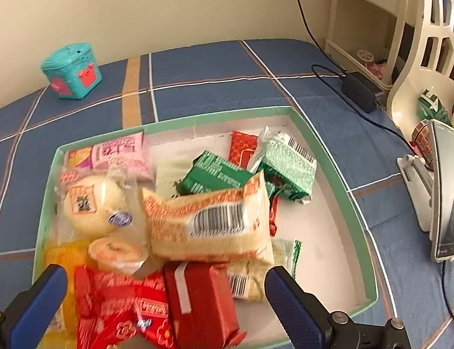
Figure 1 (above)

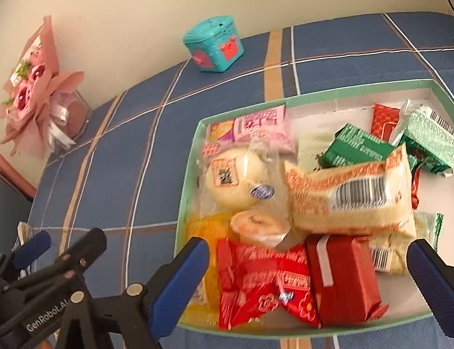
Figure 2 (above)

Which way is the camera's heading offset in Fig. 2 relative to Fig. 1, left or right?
left
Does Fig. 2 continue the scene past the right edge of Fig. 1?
no
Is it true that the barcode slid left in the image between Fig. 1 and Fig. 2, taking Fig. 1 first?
no
